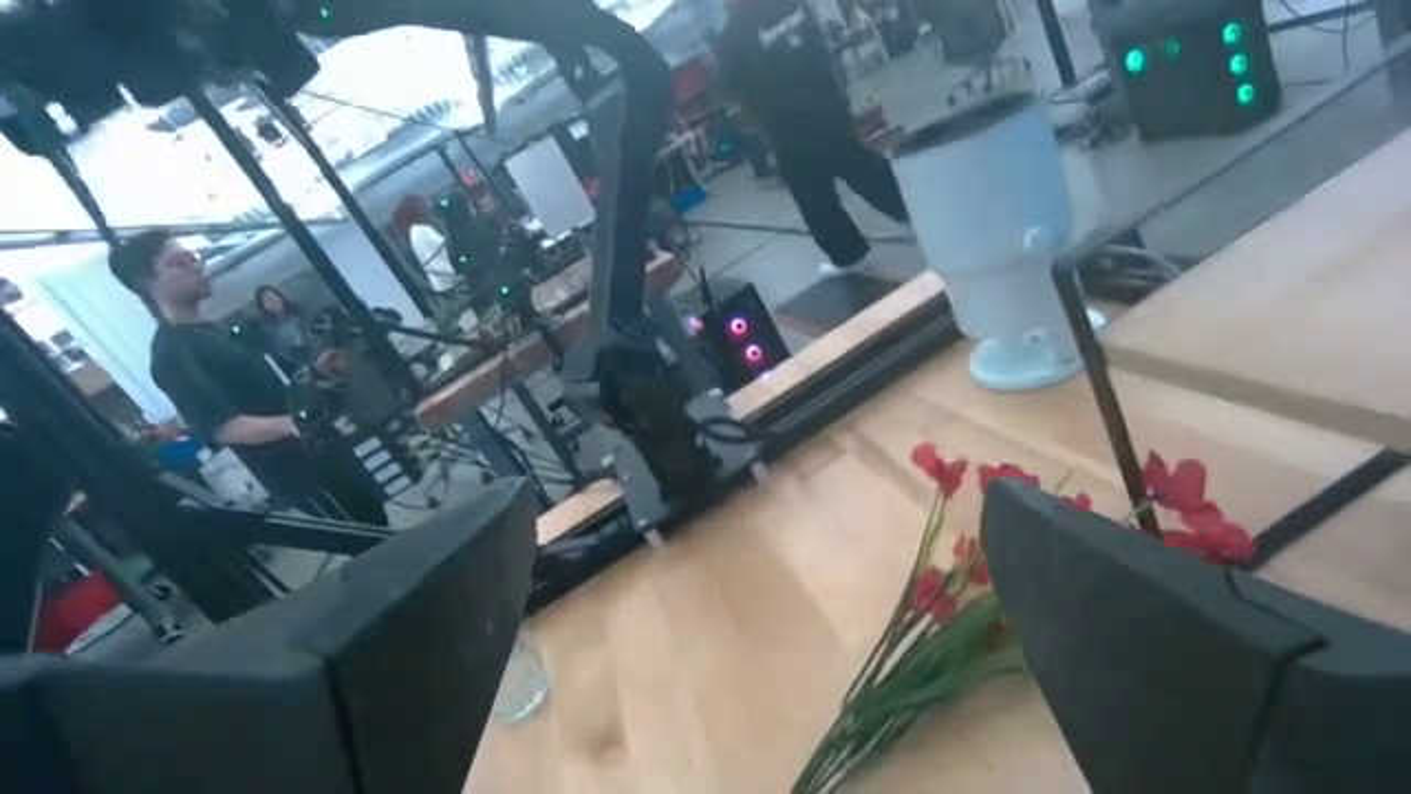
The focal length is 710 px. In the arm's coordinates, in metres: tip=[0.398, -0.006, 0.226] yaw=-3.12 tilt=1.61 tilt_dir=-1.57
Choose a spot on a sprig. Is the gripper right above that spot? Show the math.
Sprig: at (949, 607)
Spot straight below the gripper: below the picture
Gap right in the picture ≈ 0.017 m
Gap up in the picture ≈ 0.205 m
Picture right, in the arm's axes = (cos(yaw), sin(yaw)) = (cos(-3.12), sin(-3.12)) = (-1.000, -0.022)
Picture up, in the arm's axes = (-sin(yaw), cos(yaw)) = (0.022, -1.000)
Move = gap right · picture right + gap up · picture up = 0.017 · (-1.000, -0.022) + 0.205 · (0.022, -1.000) = (-0.012, -0.205) m
Target = tip + move = (0.398, -0.006) + (-0.012, -0.205) = (0.386, -0.211) m
Distance to move = √((-0.012)² + (-0.205)²) = 0.205 m
Lined up (within 0.02 m)? 0.205 ≥ 0.02, so no
